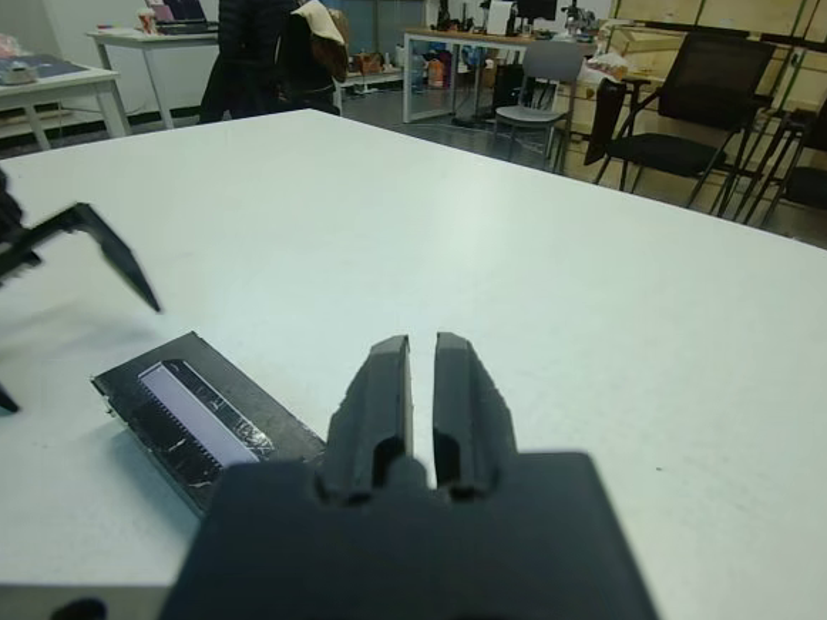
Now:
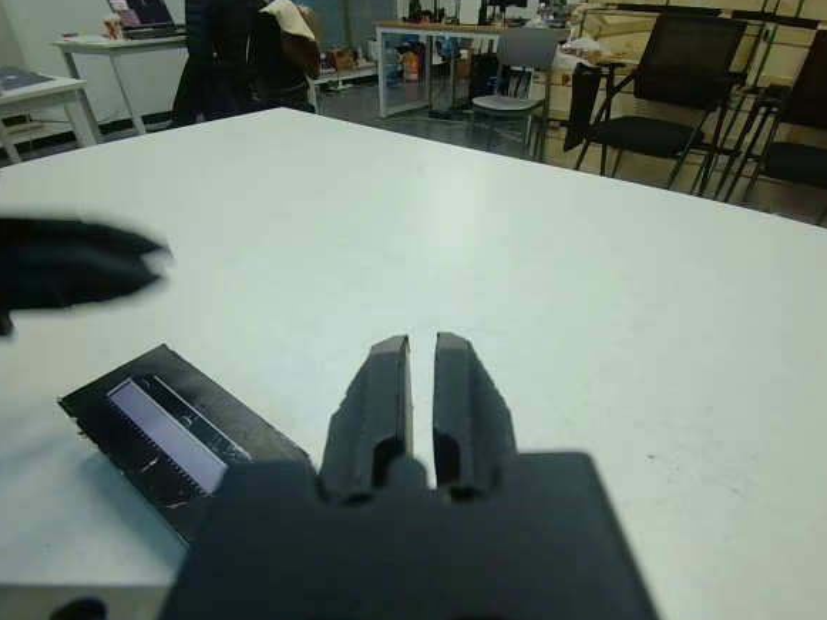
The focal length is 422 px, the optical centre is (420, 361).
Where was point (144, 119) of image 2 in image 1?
[172, 112]
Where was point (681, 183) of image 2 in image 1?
[701, 202]
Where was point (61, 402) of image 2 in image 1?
[94, 381]
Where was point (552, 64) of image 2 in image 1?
[578, 78]
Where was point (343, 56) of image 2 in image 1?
[370, 60]
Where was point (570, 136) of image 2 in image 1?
[591, 150]
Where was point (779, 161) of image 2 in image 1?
[801, 186]
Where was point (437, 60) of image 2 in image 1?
[463, 69]
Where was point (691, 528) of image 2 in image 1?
[695, 538]
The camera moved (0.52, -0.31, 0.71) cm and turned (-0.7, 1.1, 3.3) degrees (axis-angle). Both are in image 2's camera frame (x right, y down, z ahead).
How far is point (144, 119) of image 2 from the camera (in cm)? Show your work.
In image 1: (172, 112)
Lens distortion: small
With the camera's turn undone = (172, 112) rotated by (0.7, -1.1, -3.3) degrees = (145, 117)
Parallax in y = 117 - 119 = -2 px, too small to triangulate
Estimated depth ≈ 326.2 cm
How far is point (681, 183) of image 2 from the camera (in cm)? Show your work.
In image 1: (701, 202)
Lens distortion: small
With the camera's turn undone = (701, 202) rotated by (0.7, -1.1, -3.3) degrees = (681, 182)
Parallax in y = 182 - 183 = -1 px, too small to triangulate
Estimated depth ≈ 226.5 cm
